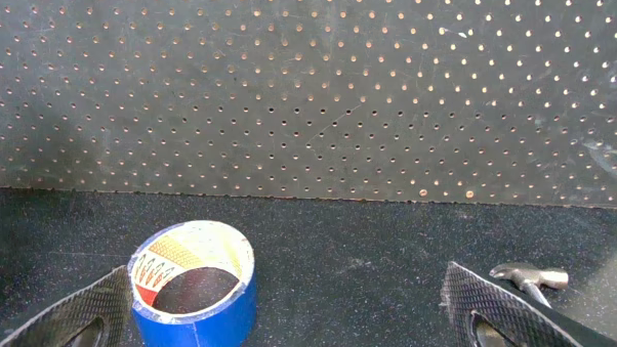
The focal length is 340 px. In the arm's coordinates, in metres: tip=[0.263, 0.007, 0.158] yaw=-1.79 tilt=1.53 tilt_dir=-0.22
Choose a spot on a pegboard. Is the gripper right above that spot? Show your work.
Pegboard: at (371, 92)
Spot straight below the gripper: below the picture
Offset right in the picture ≈ 0.077 m
Offset up in the picture ≈ 0.244 m
Picture right, in the arm's axes = (cos(yaw), sin(yaw)) = (cos(-1.79), sin(-1.79)) = (-0.217, -0.976)
Picture up, in the arm's axes = (-sin(yaw), cos(yaw)) = (0.976, -0.217)
Move = offset right · picture right + offset up · picture up = 0.077 · (-0.217, -0.976) + 0.244 · (0.976, -0.217) = (0.221, -0.128) m
New position = tip + move = (0.263, 0.007) + (0.221, -0.128) = (0.484, -0.121) m
Length of the move = √(0.221² + (-0.128)²) = 0.255 m
Lined up (within 0.02 m)? 0.255 ≥ 0.02, so no
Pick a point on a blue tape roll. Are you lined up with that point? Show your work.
Blue tape roll: at (194, 279)
Spot straight below the gripper: below the picture
Offset right in the picture ≈ -0.080 m
Offset up in the picture ≈ 0.123 m
Picture right, in the arm's axes = (cos(yaw), sin(yaw)) = (cos(-1.79), sin(-1.79)) = (-0.217, -0.976)
Picture up, in the arm's axes = (-sin(yaw), cos(yaw)) = (0.976, -0.217)
Move = offset right · picture right + offset up · picture up = -0.080 · (-0.217, -0.976) + 0.123 · (0.976, -0.217) = (0.137, 0.051) m
New position = tip + move = (0.263, 0.007) + (0.137, 0.051) = (0.400, 0.058) m
Length of the move = √(0.137² + 0.051²) = 0.146 m
Lined up (within 0.02 m)? 0.146 ≥ 0.02, so no
